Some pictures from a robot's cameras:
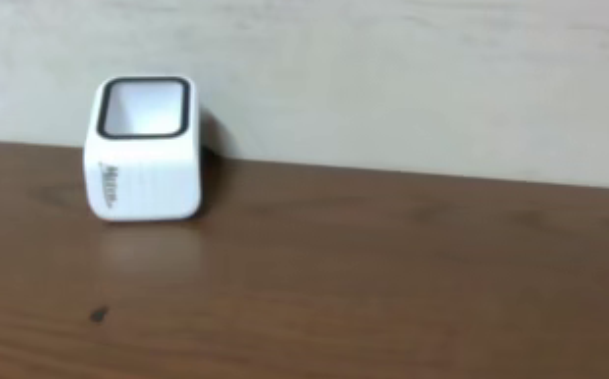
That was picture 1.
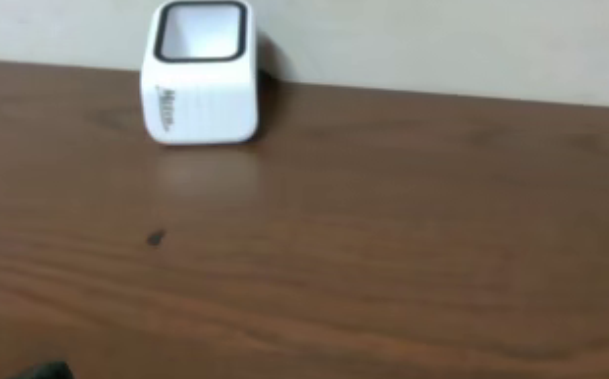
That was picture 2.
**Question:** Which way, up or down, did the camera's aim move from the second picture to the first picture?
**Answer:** up

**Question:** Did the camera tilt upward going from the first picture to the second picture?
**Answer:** no

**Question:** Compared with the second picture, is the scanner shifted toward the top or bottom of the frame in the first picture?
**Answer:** bottom

